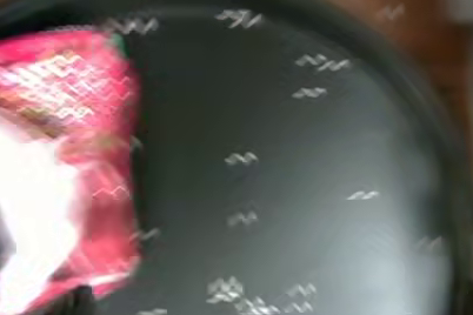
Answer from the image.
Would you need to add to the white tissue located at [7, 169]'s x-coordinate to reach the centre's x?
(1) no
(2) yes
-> 2
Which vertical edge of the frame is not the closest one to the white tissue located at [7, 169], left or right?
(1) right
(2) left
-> 1
